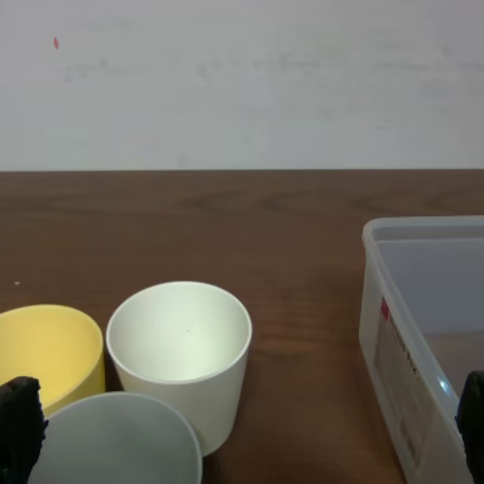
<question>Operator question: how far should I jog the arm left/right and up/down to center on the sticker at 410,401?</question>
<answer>right: 8.7 cm, then down: 9.9 cm</answer>
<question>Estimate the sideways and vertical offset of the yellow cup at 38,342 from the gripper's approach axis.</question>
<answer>left: 11.8 cm, then down: 9.0 cm</answer>
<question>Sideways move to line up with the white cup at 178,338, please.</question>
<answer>left: 4.1 cm</answer>
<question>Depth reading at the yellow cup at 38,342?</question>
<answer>25.2 cm</answer>
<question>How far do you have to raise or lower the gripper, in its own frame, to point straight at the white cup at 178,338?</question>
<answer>down: 10.4 cm</answer>
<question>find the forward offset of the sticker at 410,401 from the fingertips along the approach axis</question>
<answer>9.4 cm</answer>
